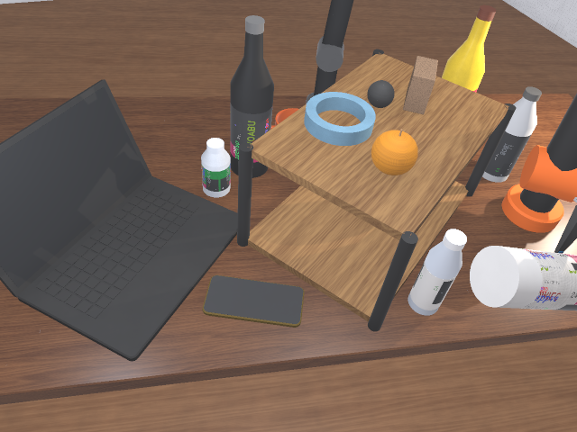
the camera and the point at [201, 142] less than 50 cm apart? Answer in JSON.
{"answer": false}
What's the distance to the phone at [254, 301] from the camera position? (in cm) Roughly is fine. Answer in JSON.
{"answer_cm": 76}
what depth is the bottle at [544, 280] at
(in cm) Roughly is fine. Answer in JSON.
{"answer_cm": 59}
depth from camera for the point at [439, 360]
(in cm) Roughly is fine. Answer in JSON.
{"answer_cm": 144}
